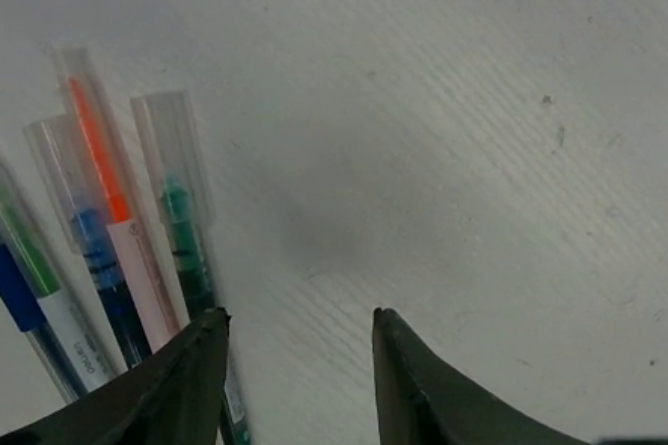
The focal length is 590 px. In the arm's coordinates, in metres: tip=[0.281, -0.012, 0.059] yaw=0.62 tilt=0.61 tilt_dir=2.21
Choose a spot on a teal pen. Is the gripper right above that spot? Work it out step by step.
Teal pen: pixel (165, 116)
Spot straight below the gripper: (315, 267)
Gap right in the picture ≈ -0.046 m
Gap up in the picture ≈ 0.049 m
Picture right, in the arm's axes = (cos(yaw), sin(yaw)) = (cos(0.62), sin(0.62)) = (0.814, 0.581)
Picture up, in the arm's axes = (-sin(yaw), cos(yaw)) = (-0.581, 0.814)
Move = gap right × picture right + gap up × picture up = -0.046 × (0.814, 0.581) + 0.049 × (-0.581, 0.814) = (-0.066, 0.013) m
New position = tip + move = (0.281, -0.012) + (-0.066, 0.013) = (0.215, 0.001) m
Distance to move = √((-0.066)² + 0.013²) = 0.067 m
Lined up (within 0.02 m)? 0.067 ≥ 0.02, so no
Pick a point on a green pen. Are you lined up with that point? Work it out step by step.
Green pen: pixel (0, 193)
Spot straight below the gripper: (315, 267)
Gap right in the picture ≈ -0.100 m
Gap up in the picture ≈ 0.025 m
Picture right, in the arm's axes = (cos(yaw), sin(yaw)) = (cos(0.62), sin(0.62)) = (0.814, 0.581)
Picture up, in the arm's axes = (-sin(yaw), cos(yaw)) = (-0.581, 0.814)
Move = gap right × picture right + gap up × picture up = -0.100 × (0.814, 0.581) + 0.025 × (-0.581, 0.814) = (-0.096, -0.038) m
New position = tip + move = (0.281, -0.012) + (-0.096, -0.038) = (0.185, -0.050) m
Distance to move = √((-0.096)² + (-0.038)²) = 0.103 m
Lined up (within 0.02 m)? 0.103 ≥ 0.02, so no
